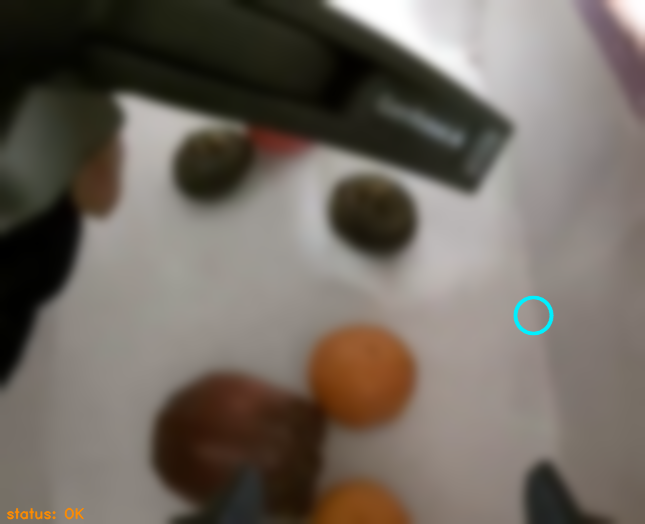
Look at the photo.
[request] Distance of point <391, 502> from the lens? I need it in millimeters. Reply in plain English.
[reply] Maybe 185mm.
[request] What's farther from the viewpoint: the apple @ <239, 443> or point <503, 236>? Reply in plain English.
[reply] Looks like point <503, 236>.
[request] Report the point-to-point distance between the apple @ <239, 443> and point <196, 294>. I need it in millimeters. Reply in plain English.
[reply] Around 89mm.
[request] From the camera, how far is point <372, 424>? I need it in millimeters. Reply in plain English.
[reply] Its depth is about 199mm.
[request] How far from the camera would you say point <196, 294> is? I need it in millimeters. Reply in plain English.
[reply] That's 240mm.
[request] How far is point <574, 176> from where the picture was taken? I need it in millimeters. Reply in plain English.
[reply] About 179mm.
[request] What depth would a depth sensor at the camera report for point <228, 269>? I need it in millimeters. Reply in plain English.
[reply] It's 244mm away.
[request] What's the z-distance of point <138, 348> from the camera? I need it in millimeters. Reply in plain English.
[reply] That's 232mm.
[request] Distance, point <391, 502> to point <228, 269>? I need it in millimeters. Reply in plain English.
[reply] Around 134mm, point to point.
